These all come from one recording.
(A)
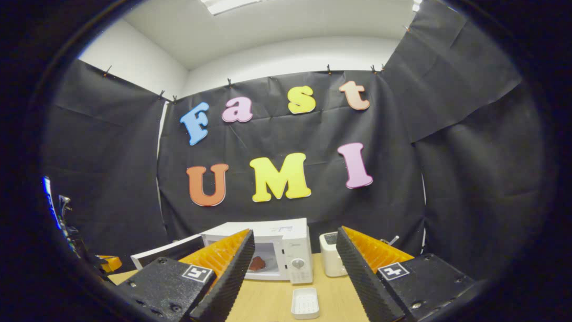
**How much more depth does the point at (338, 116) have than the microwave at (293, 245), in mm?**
592

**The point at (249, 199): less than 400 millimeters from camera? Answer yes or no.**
no

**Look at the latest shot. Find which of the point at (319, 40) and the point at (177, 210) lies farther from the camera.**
point at (319, 40)

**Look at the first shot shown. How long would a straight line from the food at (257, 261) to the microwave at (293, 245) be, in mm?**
246

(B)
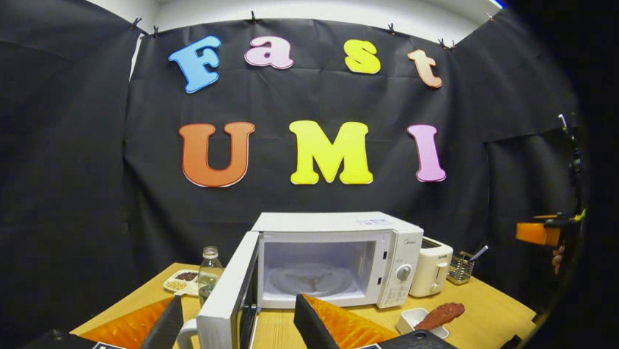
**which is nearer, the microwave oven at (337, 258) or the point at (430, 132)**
microwave oven at (337, 258)

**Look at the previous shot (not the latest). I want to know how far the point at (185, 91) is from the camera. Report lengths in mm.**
1754

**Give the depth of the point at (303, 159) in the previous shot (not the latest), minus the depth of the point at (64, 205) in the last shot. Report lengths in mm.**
605

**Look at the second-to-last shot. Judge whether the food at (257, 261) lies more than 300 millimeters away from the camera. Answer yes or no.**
yes

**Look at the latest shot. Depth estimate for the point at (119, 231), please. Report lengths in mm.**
694

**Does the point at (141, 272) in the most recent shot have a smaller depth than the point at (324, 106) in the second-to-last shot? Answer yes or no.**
yes

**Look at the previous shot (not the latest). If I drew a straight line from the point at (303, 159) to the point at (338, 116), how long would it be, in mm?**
427

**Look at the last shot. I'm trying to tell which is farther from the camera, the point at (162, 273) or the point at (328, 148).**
point at (328, 148)

